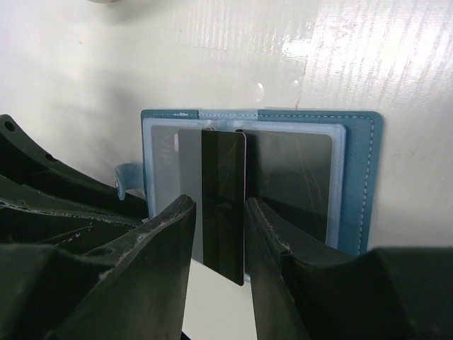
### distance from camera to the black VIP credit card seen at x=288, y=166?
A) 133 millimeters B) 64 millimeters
A

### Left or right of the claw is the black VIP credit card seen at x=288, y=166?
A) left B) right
B

